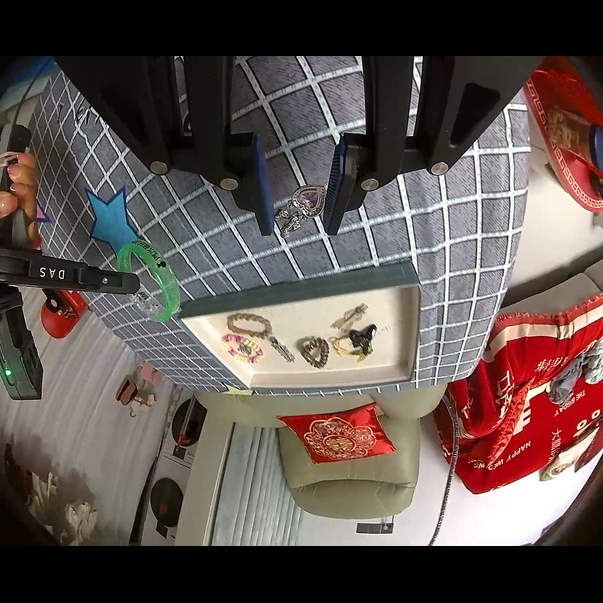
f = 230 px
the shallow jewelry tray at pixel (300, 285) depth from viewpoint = 23.6 centimetres.
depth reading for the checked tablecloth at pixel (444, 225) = 17.9 centimetres.
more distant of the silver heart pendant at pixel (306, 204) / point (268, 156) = Point (268, 156).
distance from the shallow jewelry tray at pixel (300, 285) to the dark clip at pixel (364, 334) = 11.1 centimetres.
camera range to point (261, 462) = 104.5 centimetres.
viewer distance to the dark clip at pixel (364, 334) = 28.1 centimetres.
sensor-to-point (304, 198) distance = 12.7 centimetres.
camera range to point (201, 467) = 97.6 centimetres.
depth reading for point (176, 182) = 18.2 centimetres.
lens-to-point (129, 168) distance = 17.0 centimetres.
